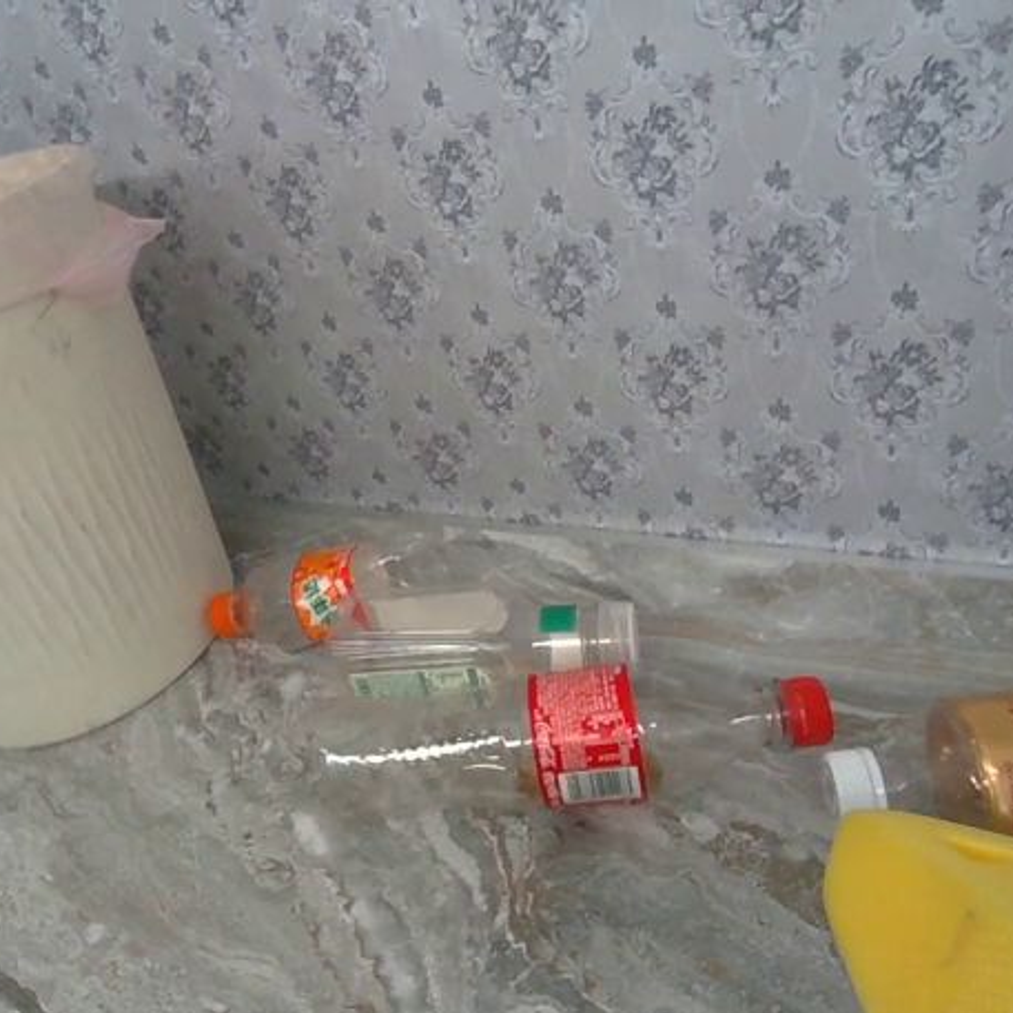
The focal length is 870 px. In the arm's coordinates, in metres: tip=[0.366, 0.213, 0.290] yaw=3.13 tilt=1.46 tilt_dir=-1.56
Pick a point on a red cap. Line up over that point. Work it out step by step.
Red cap: pixel (805, 708)
Where the gripper would land: below the image
Offset right in the image: about 0.123 m
Offset up in the image: about 0.209 m
Image right, in the arm's axes = (cos(yaw), sin(yaw)) = (cos(3.13), sin(3.13)) = (-1.000, 0.012)
Image up, in the arm's axes = (-sin(yaw), cos(yaw)) = (-0.012, -1.000)
Move = offset right * image right + offset up * image up = 0.123 * (-1.000, 0.012) + 0.209 * (-0.012, -1.000) = (-0.126, -0.208) m
New position = tip + move = (0.366, 0.213) + (-0.126, -0.208) = (0.240, 0.005) m
Length of the move = sqrt((-0.126)^2 + (-0.208)^2) = 0.243 m
Already lined up (within 0.02 m)? 0.243 >= 0.02, so no
